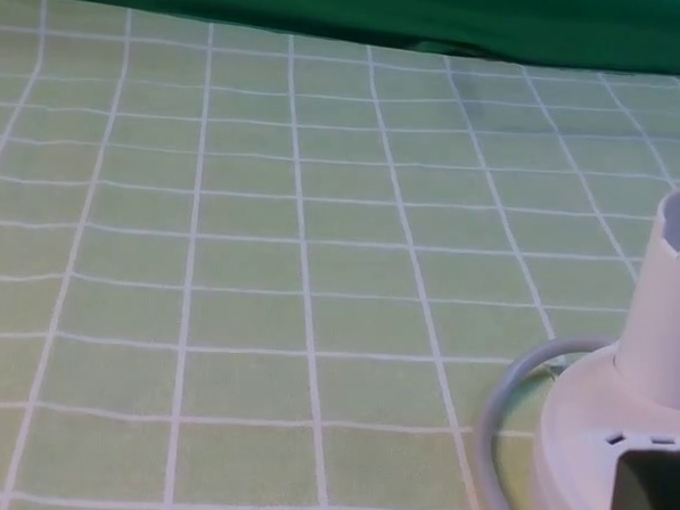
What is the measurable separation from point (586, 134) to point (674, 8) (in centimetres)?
10.5

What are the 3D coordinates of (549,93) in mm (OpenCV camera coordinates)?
(115, -89, 572)

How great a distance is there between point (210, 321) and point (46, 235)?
0.088 meters

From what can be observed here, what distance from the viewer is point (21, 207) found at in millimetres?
437

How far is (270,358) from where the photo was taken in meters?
0.370

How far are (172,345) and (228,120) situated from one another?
178mm

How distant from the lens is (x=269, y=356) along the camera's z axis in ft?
1.215

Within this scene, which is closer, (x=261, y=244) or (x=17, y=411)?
(x=17, y=411)

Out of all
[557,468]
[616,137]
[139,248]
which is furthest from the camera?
[616,137]

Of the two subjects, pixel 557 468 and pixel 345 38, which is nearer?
pixel 557 468

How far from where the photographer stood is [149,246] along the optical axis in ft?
1.383

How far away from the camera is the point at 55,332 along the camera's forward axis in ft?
1.218

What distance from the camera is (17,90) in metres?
0.524

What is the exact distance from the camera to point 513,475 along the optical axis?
1.094 ft

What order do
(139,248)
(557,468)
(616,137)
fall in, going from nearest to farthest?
1. (557,468)
2. (139,248)
3. (616,137)

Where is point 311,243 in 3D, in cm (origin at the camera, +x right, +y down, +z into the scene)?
(-1.2, -0.5, 43.3)

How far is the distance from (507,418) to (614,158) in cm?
20.6

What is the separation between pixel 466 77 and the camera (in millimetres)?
581

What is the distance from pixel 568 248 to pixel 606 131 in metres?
0.120

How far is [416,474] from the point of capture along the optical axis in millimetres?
331

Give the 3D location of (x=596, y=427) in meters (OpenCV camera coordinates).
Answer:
(0.079, 0.053, 0.320)

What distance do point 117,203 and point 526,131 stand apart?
216 mm
